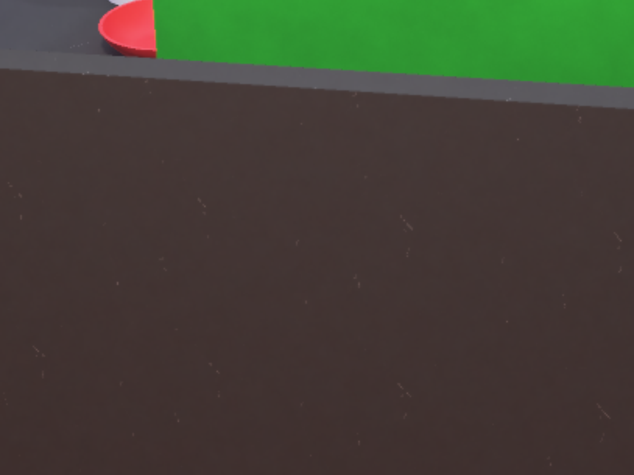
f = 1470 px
Which is farther away in this picture, the spot at pixel (485, 192) or the spot at pixel (264, 38)? the spot at pixel (264, 38)
Compare the depth of the spot at pixel (254, 449) and the spot at pixel (508, 49). Which is farther? the spot at pixel (508, 49)
So is the spot at pixel (617, 259) further from the camera than 110 cm, would you say? no
what depth is the spot at pixel (52, 165) at
Report lengths in centimeters. 66.5 cm
Using depth, how far is the spot at pixel (508, 49) from the spot at pixel (264, 38)? Report lengths in centimeters. 15.7 cm
How far is the spot at pixel (184, 27) from where the picture was taken? Report lengths in centimeters. 94.9 cm
